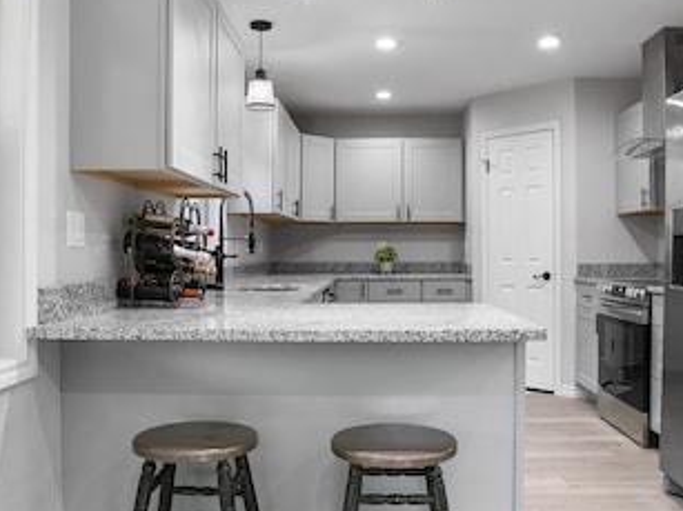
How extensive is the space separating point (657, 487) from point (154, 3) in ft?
9.83

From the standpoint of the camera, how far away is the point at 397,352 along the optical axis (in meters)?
2.13

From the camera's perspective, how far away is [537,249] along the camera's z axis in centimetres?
545

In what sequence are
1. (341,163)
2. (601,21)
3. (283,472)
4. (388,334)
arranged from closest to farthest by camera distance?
1. (388,334)
2. (283,472)
3. (601,21)
4. (341,163)

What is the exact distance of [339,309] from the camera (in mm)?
2467

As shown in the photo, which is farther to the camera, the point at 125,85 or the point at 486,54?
the point at 486,54

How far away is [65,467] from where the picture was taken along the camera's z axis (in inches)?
87.4

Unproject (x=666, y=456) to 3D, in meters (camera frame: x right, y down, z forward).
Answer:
(1.47, 0.90, 3.17)

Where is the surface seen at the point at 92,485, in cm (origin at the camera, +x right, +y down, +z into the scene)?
(-77, 71, 222)

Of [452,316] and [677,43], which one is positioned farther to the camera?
[677,43]

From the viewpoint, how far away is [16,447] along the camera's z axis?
1931 mm

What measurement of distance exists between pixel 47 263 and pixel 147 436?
60 cm

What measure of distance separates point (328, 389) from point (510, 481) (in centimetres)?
61

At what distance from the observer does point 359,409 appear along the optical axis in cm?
215

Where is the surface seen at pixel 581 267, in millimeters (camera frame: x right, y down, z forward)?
(1795, 87, 5200)

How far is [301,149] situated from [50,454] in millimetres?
4395

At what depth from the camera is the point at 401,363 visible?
2.13 meters

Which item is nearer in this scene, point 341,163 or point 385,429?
point 385,429

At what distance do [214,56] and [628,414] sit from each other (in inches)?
121

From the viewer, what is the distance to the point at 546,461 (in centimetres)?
367

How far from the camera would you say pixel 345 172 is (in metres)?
6.44

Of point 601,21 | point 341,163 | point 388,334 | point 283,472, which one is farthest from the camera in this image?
point 341,163

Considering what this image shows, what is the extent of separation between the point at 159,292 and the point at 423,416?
3.52 feet
